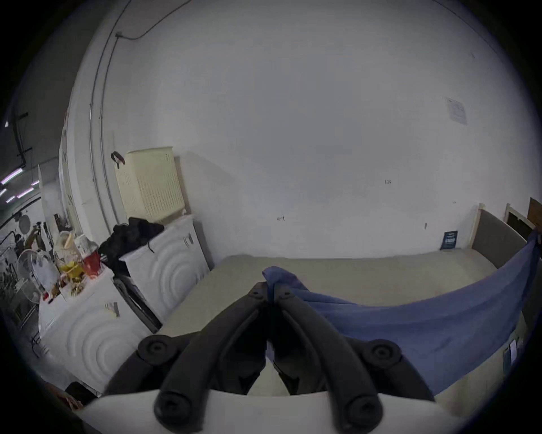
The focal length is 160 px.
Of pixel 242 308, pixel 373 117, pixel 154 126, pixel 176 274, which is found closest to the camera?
pixel 242 308

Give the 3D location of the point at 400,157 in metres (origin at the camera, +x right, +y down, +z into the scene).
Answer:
(0.711, -0.332, 0.651)

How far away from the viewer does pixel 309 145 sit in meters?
0.780

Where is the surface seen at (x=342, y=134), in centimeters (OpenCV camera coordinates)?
(37.0, -43.3, 71.0)

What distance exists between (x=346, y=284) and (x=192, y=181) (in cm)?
117.8

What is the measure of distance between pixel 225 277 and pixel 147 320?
1.839 ft

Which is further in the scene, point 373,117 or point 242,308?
point 373,117

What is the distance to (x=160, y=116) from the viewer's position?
0.926 metres

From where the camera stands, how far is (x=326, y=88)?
634mm

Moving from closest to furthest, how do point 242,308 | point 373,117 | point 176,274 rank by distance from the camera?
point 242,308
point 373,117
point 176,274

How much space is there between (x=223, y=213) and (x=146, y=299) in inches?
28.93

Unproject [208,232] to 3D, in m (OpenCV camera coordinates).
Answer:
(-0.493, 0.115, 1.187)

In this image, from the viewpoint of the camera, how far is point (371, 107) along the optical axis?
0.605 metres

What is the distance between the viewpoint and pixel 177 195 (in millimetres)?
980

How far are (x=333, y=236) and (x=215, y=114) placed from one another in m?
1.060

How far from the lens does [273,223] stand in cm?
100.8

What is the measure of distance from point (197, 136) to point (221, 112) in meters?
0.238

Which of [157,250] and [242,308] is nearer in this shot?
[242,308]

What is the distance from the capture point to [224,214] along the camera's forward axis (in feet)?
3.548

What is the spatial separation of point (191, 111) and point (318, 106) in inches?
32.54

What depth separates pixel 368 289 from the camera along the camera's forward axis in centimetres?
64.1

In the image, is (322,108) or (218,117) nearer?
(322,108)

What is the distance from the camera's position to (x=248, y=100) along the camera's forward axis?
759mm
